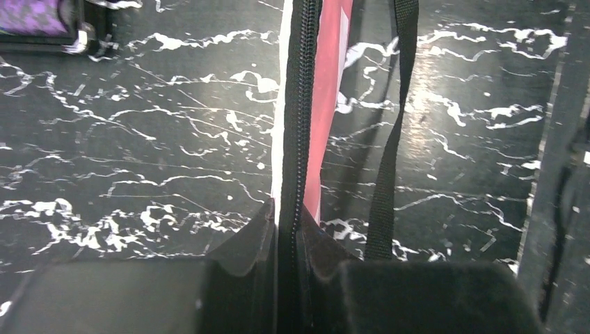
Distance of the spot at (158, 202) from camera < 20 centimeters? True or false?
False.
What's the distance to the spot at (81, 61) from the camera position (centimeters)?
31.9
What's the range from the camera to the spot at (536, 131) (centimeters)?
26.5
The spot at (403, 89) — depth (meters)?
0.276
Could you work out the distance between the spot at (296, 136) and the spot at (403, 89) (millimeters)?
202
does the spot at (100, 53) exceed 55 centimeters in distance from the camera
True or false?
False.
